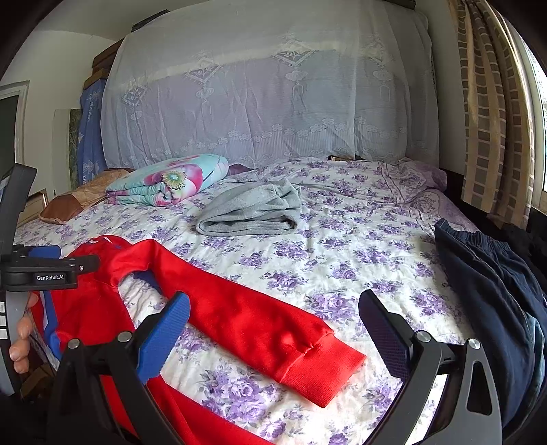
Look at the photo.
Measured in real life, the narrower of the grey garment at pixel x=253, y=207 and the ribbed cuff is the ribbed cuff.
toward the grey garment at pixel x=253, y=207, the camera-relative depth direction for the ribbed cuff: farther
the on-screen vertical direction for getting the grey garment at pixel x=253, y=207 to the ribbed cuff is down
